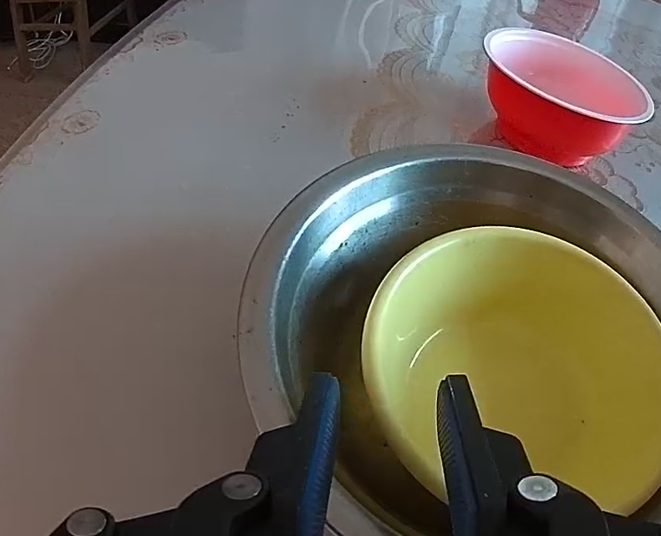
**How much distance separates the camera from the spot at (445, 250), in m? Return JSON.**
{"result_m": 0.179}

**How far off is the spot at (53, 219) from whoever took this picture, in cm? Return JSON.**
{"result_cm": 23.5}

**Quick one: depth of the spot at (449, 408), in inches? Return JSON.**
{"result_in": 4.0}

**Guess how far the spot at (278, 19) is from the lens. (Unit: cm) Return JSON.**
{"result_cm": 39.9}

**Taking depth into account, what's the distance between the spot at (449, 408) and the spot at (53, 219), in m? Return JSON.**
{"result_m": 0.220}

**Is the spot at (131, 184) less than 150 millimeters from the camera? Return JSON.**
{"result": false}

